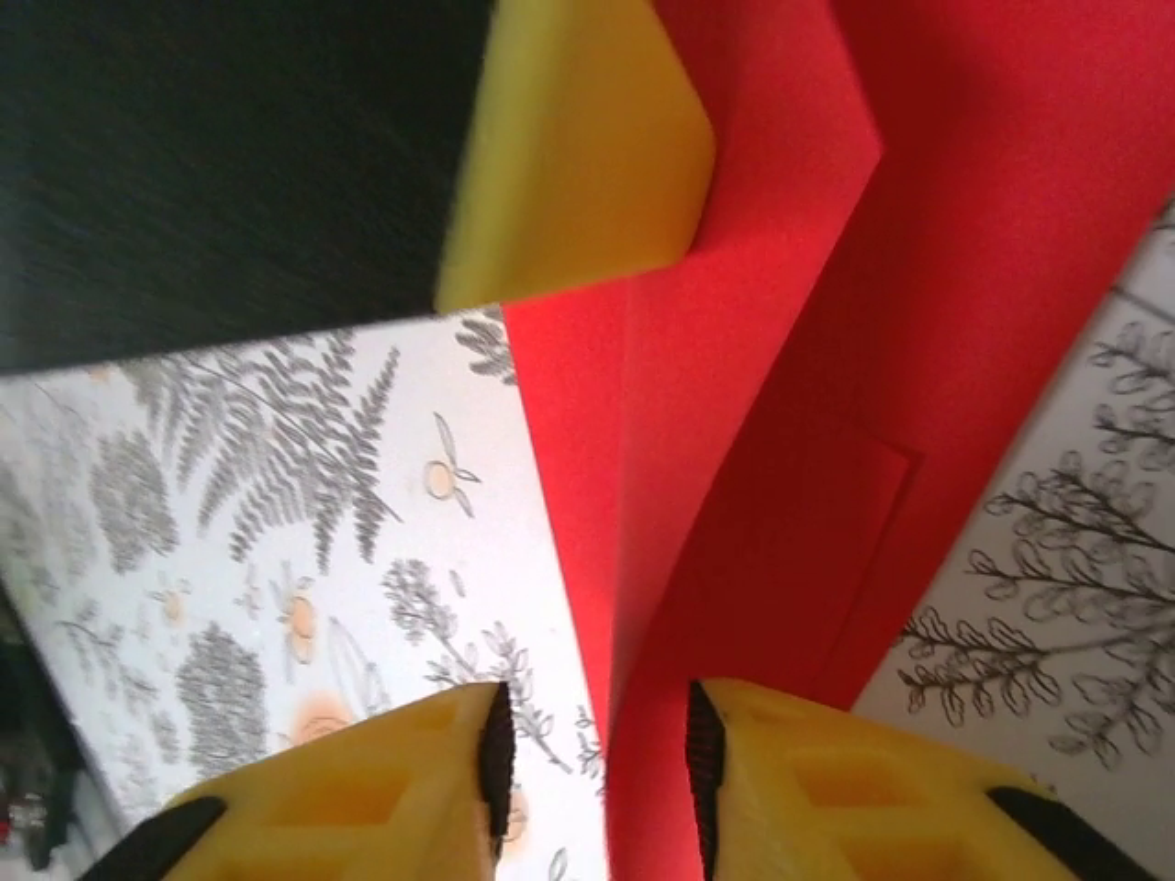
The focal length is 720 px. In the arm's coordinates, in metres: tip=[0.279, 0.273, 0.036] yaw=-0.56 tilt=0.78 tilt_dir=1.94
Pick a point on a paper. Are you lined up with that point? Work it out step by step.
Paper: pixel (1034, 659)
Where the gripper would land if it went straight down: (669, 678)
Offset right in the image ≈ 0.046 m
Offset up in the image ≈ 0.009 m
Image right, in the arm's axes = (cos(yaw), sin(yaw)) = (cos(-0.56), sin(-0.56)) = (0.847, -0.531)
Image up, in the arm's axes = (-sin(yaw), cos(yaw)) = (0.531, 0.847)
Move = offset right × image right + offset up × image up = 0.046 × (0.847, -0.531) + 0.009 × (0.531, 0.847) = (0.044, -0.017) m
Goal = tip + move = (0.279, 0.273) + (0.044, -0.017) = (0.323, 0.256) m
Distance to move = √(0.044² + (-0.017)²) = 0.047 m
Lined up (within 0.02 m)? 0.047 ≥ 0.02, so no
